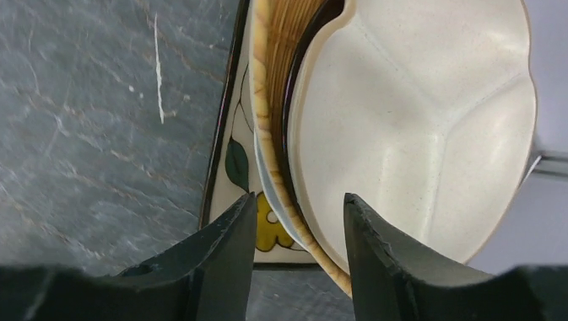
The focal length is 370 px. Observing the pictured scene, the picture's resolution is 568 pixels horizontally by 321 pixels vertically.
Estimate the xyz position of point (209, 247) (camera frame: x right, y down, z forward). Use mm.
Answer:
(-18, 21, 90)

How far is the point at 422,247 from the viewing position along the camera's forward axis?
0.291 feet

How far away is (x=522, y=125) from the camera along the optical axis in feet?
0.82

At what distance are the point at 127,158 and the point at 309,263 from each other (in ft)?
0.51

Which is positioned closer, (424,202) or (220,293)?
(220,293)

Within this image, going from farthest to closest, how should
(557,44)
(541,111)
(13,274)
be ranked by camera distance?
(541,111), (557,44), (13,274)

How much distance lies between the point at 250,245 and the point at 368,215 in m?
0.04

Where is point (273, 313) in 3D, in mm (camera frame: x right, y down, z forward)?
(-8, 127, 302)

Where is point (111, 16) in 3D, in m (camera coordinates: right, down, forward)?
(-0.104, -0.088, 0.226)

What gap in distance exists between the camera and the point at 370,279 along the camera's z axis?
0.275 feet

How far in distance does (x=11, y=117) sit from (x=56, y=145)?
0.084ft

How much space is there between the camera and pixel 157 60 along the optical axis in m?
0.24

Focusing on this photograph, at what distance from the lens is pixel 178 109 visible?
0.25 meters

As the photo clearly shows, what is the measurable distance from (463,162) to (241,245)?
0.625ft

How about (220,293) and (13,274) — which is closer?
(13,274)

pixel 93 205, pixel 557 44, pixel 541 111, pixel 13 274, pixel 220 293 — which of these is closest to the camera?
pixel 13 274

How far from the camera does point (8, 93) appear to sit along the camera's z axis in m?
0.21

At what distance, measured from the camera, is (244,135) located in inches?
10.07

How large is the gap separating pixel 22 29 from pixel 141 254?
5.92 inches

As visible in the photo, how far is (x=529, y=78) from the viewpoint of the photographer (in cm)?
24.7

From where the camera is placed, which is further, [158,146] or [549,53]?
[549,53]

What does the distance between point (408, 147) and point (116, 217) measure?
7.64 inches

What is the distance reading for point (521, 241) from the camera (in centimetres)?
44.3
